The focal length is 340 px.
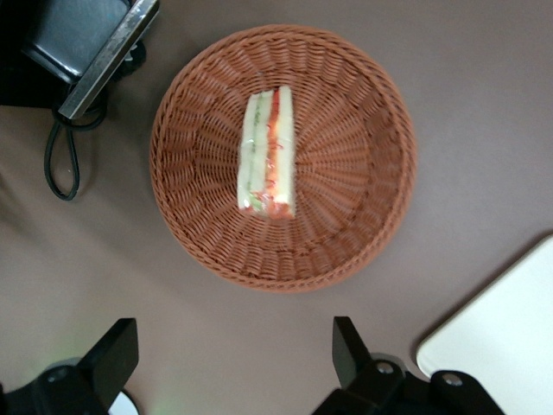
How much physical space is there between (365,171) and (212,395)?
1.350 ft

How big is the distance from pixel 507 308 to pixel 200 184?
436 millimetres

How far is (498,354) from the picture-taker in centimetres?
45.9

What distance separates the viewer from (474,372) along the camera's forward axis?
1.539ft

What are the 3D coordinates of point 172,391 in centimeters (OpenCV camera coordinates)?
(-16.8, 28.2, 52.4)

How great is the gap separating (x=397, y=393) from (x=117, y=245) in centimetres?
45.9

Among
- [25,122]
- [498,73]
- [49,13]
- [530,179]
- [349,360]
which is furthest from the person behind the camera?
[25,122]

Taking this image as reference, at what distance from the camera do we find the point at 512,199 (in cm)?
41.0

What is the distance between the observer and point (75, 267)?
1.590 feet

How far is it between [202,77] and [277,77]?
0.085 metres

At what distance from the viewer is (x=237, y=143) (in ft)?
1.329

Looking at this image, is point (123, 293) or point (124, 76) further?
point (123, 293)

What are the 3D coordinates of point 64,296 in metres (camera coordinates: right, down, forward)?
(-0.321, 0.127, 0.498)

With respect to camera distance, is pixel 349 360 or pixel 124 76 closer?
pixel 349 360

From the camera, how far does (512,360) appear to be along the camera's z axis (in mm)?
460

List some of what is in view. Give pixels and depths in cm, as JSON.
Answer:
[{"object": "basket", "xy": [363, 130], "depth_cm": 39.4}, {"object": "sandwich", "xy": [269, 152], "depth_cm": 32.7}]

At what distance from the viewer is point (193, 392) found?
0.521 metres

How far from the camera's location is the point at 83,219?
465 millimetres
